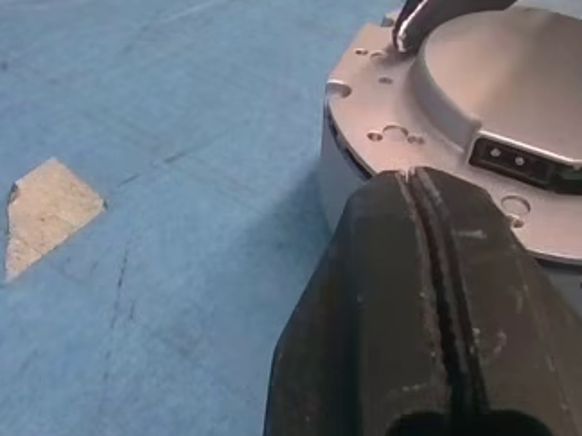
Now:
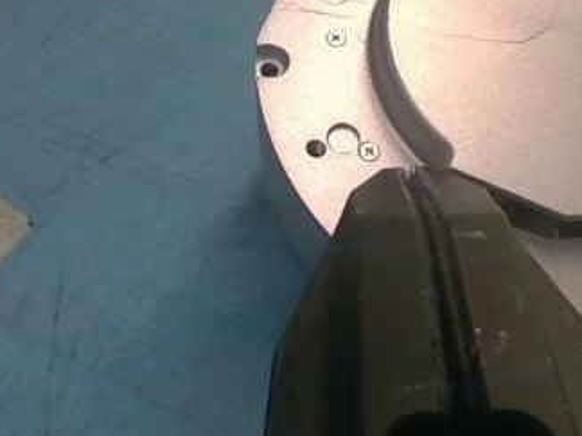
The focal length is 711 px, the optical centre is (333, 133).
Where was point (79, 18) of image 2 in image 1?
[158, 35]
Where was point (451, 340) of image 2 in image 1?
on the gripper
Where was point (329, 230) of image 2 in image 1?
on the gripper
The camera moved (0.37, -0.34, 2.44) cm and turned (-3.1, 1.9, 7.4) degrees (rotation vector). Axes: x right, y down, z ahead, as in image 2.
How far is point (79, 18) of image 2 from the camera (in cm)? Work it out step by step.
Same point in image 1: (158, 35)
Lens distortion: small
Corrected for the turn = (158, 35) rotated by (3.1, -1.9, -7.4) degrees = (117, 20)
Parallax in x = 117 - 79 = 38 px
Pixels from centre = 117 - 333 = -216 px
Depth = (focal length · move right - pixels from centre · move ahead) / parallax = (711 · 0.37 - (-216) · 2.44) / 38 = (263.07 - (-527.04)) / 38 = 790.11 / 38 = 20.8 cm
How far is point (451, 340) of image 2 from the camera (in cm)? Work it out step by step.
Same point in image 1: it moves with the camera, so can't triangulate
Depth ≈ 6.4 cm
